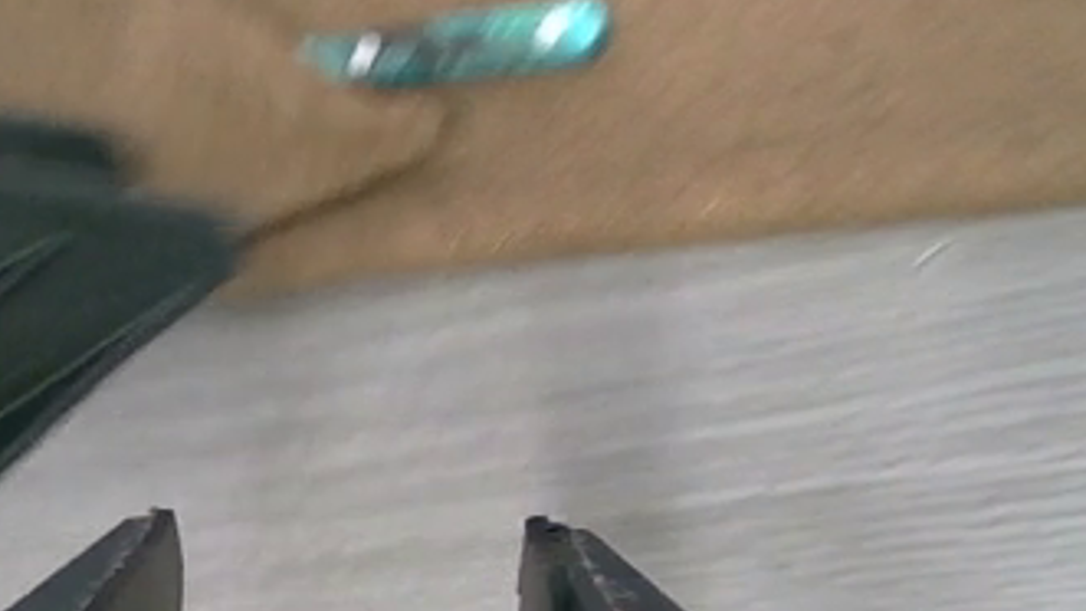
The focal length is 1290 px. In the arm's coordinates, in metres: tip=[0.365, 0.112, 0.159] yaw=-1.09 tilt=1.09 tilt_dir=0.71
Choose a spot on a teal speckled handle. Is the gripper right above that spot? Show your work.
Teal speckled handle: pixel (536, 34)
Spot straight below the gripper: (630, 595)
Error right in the image ~ -0.014 m
Error up in the image ~ 0.125 m
Image right, in the arm's axes = (cos(yaw), sin(yaw)) = (cos(-1.09), sin(-1.09)) = (0.462, -0.887)
Image up, in the arm's axes = (-sin(yaw), cos(yaw)) = (0.887, 0.462)
Move = error right * image right + error up * image up = -0.014 * (0.462, -0.887) + 0.125 * (0.887, 0.462) = (0.104, 0.070) m
Target = tip + move = (0.365, 0.112) + (0.104, 0.070) = (0.469, 0.182) m
Distance to move = sqrt(0.104**2 + 0.070**2) = 0.125 m
Lined up (within 0.02 m)? 0.125 >= 0.02, so no
